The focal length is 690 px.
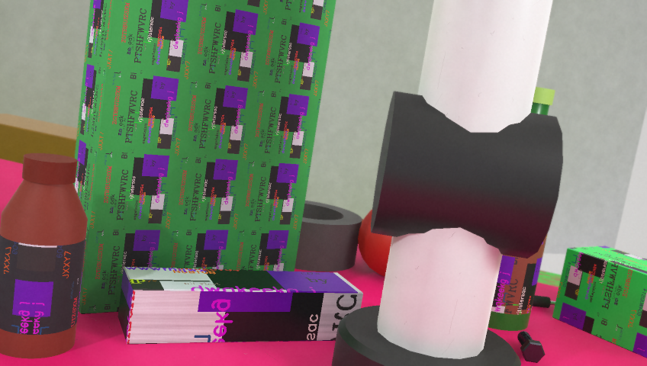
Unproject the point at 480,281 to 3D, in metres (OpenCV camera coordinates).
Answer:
(0.094, 0.059, 0.416)

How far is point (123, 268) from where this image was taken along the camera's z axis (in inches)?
19.01

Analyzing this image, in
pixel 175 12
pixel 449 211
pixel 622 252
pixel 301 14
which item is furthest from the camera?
pixel 622 252

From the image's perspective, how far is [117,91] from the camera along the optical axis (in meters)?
0.466

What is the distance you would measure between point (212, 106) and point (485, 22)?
211 millimetres

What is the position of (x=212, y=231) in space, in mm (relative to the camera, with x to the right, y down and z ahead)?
(-85, 37, 529)

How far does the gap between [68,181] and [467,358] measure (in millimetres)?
263

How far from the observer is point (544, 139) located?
0.397 meters

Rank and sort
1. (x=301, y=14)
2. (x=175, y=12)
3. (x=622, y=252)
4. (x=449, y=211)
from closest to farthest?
(x=449, y=211) → (x=175, y=12) → (x=301, y=14) → (x=622, y=252)

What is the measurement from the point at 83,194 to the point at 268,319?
0.159 meters

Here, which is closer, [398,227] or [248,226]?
[398,227]

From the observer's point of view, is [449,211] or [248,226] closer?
[449,211]

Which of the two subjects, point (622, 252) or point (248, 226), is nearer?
point (248, 226)

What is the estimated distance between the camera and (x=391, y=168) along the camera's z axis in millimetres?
392

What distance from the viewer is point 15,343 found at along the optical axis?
1.335 feet

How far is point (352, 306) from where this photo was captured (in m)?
0.511

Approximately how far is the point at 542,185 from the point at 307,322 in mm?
200

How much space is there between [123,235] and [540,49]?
30.5cm

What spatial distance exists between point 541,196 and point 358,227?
0.336 meters

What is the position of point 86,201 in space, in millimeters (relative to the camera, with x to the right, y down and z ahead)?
(-166, 13, 485)

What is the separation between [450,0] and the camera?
1.317ft

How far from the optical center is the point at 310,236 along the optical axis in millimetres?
675

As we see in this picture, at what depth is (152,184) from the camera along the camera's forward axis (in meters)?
0.494
